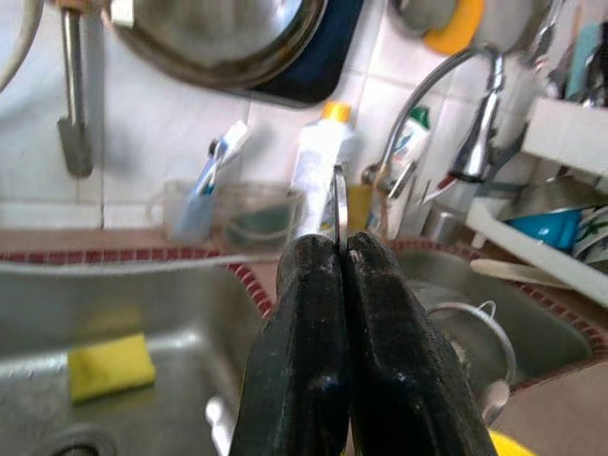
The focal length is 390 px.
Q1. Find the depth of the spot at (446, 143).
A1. approximately 773 millimeters

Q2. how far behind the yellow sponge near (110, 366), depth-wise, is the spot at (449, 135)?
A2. approximately 286 millimeters

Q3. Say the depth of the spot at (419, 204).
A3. approximately 735 millimeters

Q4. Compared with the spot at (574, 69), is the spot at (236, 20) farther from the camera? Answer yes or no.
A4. no

